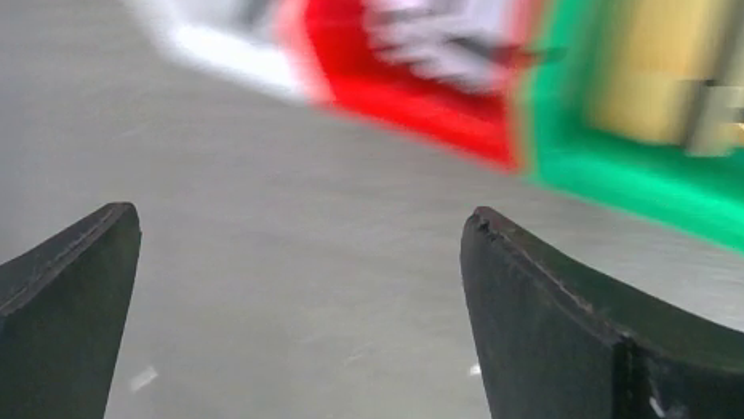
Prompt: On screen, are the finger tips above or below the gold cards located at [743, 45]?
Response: Below.

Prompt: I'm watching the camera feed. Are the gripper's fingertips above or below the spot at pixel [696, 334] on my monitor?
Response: Above.

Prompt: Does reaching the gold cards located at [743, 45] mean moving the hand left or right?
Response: right

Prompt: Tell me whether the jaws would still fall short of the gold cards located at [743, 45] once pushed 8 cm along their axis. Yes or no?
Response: Yes.

